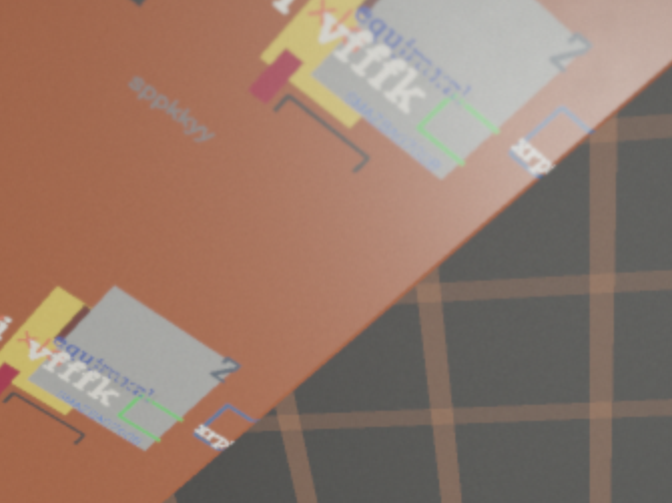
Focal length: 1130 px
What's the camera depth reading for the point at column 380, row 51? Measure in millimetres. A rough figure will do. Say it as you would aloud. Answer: one hundred twelve millimetres
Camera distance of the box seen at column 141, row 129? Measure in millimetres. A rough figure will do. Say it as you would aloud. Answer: one hundred twenty millimetres
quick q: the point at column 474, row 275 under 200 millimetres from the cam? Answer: yes
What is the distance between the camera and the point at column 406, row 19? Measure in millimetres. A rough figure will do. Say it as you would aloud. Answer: one hundred ten millimetres
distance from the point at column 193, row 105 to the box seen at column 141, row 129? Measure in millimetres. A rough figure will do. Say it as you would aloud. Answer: seven millimetres
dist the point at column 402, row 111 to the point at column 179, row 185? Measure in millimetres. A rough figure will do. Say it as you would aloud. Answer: twenty-six millimetres
